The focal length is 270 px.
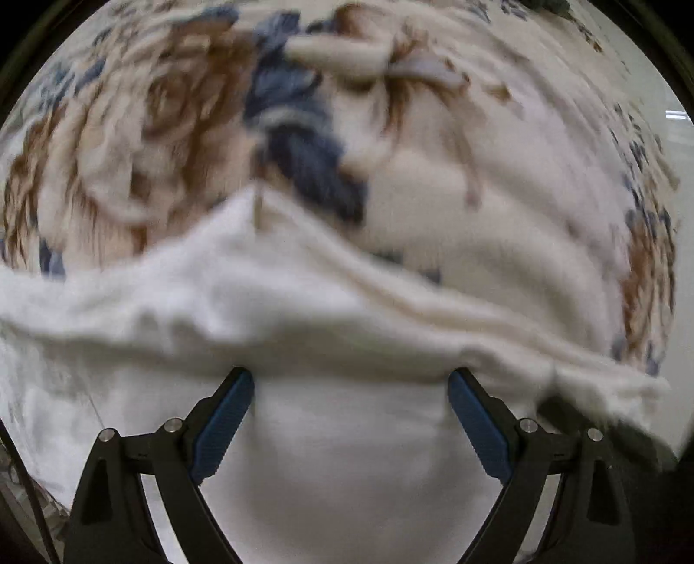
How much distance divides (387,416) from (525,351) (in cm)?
7.4

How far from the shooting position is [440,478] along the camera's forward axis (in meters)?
0.124

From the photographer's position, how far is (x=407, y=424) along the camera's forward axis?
118 mm

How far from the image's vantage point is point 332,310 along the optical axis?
10.4 cm

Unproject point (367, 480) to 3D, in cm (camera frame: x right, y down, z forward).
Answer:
(1.1, 9.9, 12.0)

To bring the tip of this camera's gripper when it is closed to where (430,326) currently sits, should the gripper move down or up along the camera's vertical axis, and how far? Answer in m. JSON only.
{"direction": "up", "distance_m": 0.023}

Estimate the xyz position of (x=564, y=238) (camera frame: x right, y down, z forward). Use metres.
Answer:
(0.120, -0.033, 0.107)

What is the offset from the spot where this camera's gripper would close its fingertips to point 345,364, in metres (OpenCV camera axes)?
(0.000, -0.007, -0.022)

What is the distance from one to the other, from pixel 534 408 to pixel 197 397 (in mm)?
171

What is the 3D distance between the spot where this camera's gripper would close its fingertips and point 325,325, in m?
0.036

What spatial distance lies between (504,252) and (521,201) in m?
0.029

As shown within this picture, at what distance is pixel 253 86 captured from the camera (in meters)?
0.091

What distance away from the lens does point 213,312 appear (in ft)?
0.327

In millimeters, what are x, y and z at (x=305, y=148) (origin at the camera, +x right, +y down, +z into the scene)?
(-17, -62, 97)

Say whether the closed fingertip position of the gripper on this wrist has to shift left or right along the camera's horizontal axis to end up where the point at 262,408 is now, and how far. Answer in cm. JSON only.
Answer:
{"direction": "left", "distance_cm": 3.8}

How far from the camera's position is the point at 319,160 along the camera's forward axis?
9.8 cm

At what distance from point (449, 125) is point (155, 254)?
0.148 m

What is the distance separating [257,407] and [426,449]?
0.292 feet

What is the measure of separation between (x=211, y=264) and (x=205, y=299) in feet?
0.047

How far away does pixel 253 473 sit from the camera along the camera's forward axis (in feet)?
0.371

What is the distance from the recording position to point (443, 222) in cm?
10.6

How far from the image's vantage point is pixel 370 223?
0.103 meters
